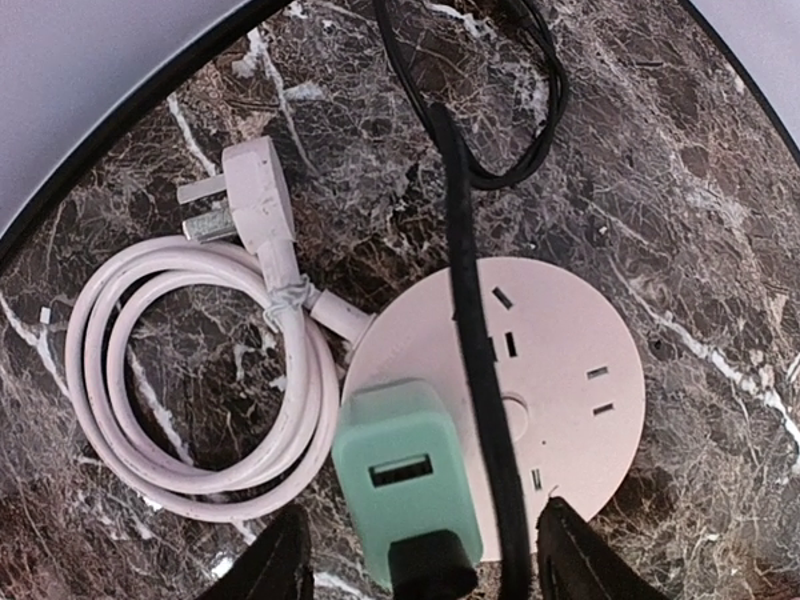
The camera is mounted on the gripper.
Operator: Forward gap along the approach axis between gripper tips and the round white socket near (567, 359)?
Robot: Approximately 5.2 cm.
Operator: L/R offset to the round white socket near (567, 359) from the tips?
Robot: Best guess: 4.5 cm right.
